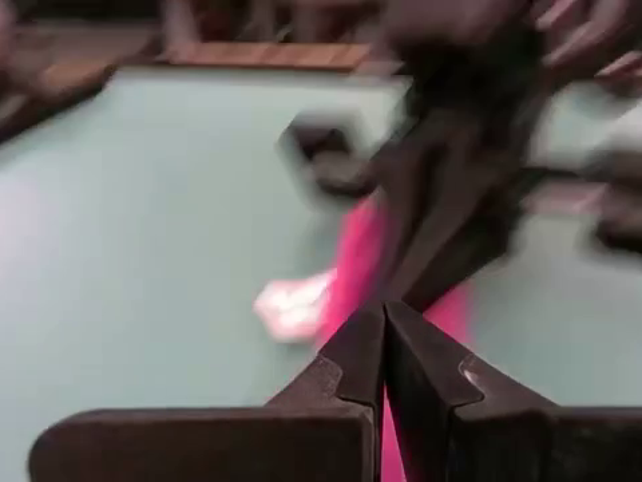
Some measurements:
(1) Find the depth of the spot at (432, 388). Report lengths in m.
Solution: about 0.063 m
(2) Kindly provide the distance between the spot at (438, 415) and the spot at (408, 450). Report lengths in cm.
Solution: about 2.1 cm
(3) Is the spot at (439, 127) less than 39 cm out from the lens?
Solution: yes
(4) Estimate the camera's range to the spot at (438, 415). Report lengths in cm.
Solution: about 6.2 cm
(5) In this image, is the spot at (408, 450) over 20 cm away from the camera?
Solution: no
